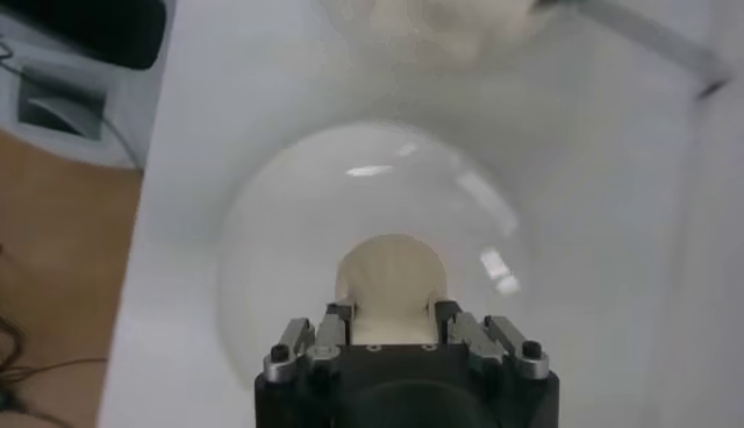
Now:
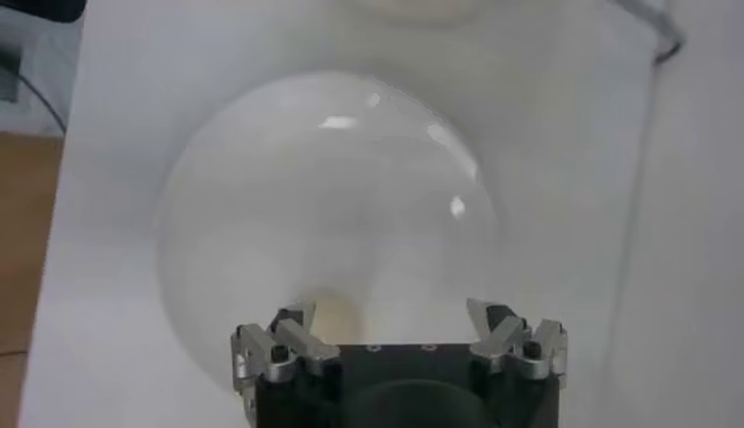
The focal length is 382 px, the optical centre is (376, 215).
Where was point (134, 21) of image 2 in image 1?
[201, 87]
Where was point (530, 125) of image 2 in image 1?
[563, 167]
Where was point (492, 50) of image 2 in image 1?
[524, 97]
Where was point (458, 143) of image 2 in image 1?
[490, 187]
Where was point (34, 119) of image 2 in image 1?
[111, 153]
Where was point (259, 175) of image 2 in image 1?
[304, 218]
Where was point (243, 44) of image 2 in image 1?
[292, 102]
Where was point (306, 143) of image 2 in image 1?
[346, 189]
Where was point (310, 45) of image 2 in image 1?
[351, 100]
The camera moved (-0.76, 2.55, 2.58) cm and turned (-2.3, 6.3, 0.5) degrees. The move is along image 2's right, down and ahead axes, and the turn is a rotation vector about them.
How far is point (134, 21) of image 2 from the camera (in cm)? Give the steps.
Same point in image 1: (201, 87)
Lens distortion: small
Corrected for the turn = (201, 87) rotated by (2.3, -6.3, -0.5) degrees = (143, 63)
Parallax in y = 63 − 21 = 42 px
Pixels from centre = 63 − 215 = -152 px
Depth = (focal length × move down − pixels from centre × move ahead) ÷ parallax = (382 × 2.55 − (-152) × 2.58) ÷ 42 = (974.1 − (-392.16)) ÷ 42 = 1366.26 ÷ 42 = 32.5 cm
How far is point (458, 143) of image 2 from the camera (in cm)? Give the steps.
Same point in image 1: (490, 187)
Lens distortion: small
Corrected for the turn = (490, 187) rotated by (2.3, -6.3, -0.5) degrees = (446, 172)
Parallax in y = 172 − 143 = 29 px
Pixels from centre = 172 − 215 = -43 px
Depth = (focal length × move down − pixels from centre × move ahead) ÷ parallax = (382 × 2.55 − (-43) × 2.58) ÷ 29 = (974.1 − (-110.94)) ÷ 29 = 1085.04 ÷ 29 = 37.4 cm
